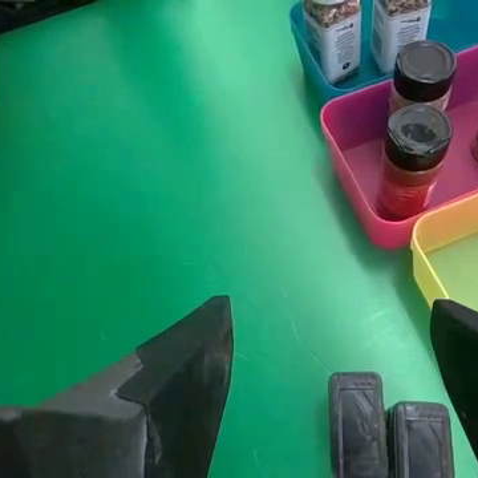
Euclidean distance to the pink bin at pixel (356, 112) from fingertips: 30cm
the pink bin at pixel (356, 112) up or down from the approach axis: up
